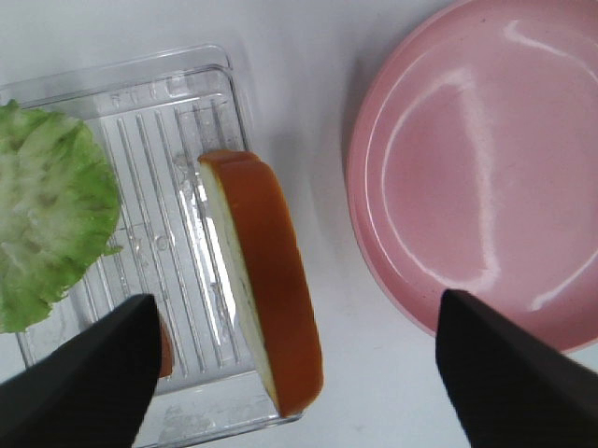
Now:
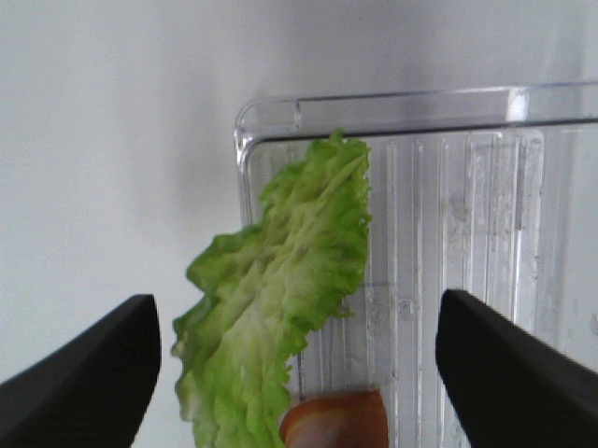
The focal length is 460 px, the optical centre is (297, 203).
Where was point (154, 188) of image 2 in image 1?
out of view
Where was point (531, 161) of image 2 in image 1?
[225, 117]
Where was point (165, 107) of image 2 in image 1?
out of view
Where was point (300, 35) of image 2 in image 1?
[34, 52]
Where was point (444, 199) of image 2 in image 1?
[170, 154]
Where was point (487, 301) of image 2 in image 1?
[221, 226]
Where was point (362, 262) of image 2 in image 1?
[113, 210]
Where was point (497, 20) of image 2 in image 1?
[172, 22]
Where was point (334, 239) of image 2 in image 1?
[82, 192]
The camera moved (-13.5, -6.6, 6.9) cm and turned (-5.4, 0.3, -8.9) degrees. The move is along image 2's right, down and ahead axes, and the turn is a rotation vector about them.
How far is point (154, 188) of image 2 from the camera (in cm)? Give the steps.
In image 1: out of view, so can't triangulate
Depth by eye ≈ 19.7 cm
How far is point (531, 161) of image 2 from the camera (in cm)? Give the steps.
In image 1: (225, 117)
Lens distortion: small
Corrected for the turn = (225, 117) rotated by (5.4, -0.3, 8.9) degrees = (239, 61)
Disparity in x = 239 − 531 = -292 px
Pixels from centre = 239 − 297 = -58 px
Depth = (focal length × move right − pixels from centre × move ahead) ÷ disparity = (460 × (-13.5) − (-58) × 6.9) ÷ (-292) = (-6210 − (-400.2)) ÷ (-292) = -5809.8 ÷ (-292) = 19.9 cm
